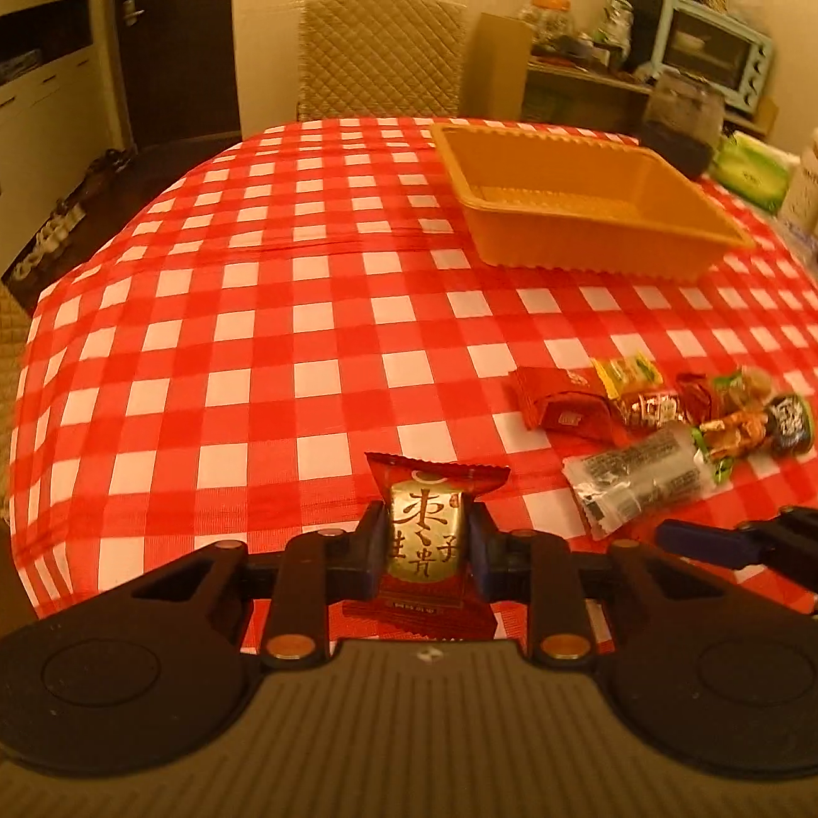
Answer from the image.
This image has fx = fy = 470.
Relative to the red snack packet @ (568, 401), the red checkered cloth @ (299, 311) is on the left in the image.
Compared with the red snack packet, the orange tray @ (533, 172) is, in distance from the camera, farther.
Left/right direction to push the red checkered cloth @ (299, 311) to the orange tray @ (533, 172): right.
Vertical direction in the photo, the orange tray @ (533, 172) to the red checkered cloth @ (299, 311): down.
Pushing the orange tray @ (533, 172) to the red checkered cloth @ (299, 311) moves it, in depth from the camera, closer
